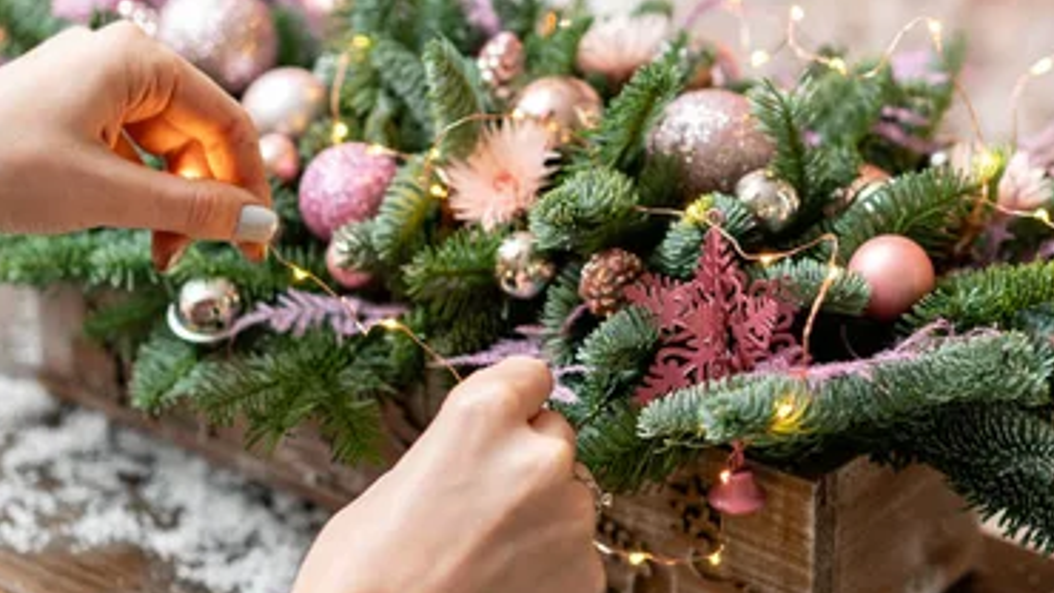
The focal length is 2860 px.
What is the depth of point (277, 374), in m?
1.305
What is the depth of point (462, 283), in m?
1.296
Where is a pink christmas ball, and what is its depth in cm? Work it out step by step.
Pixel: (220, 32)
Edges: (169, 1), (274, 64)
Size in the image = √((274 - 169)² + (64 - 1)²) = 122 px
True size ≈ 6.2 cm
Distance = focal length × true size / size in the image = 2860 × 6.2 / 122 = 145.3 cm
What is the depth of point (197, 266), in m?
1.349
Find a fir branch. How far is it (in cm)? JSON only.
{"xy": [995, 295], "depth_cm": 124.1}
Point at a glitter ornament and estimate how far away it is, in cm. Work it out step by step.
Pixel: (710, 141)
Edges: (659, 121), (770, 161)
Size in the image = √((770 - 659)² + (161 - 121)²) = 118 px
True size ≈ 5.4 cm
Distance = focal length × true size / size in the image = 2860 × 5.4 / 118 = 130.9 cm
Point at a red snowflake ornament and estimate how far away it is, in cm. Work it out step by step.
Pixel: (716, 323)
Edges: (662, 337), (790, 300)
Size in the image = √((790 - 662)² + (337 - 300)²) = 133 px
True size ≈ 5.7 cm
Distance = focal length × true size / size in the image = 2860 × 5.7 / 133 = 122.6 cm
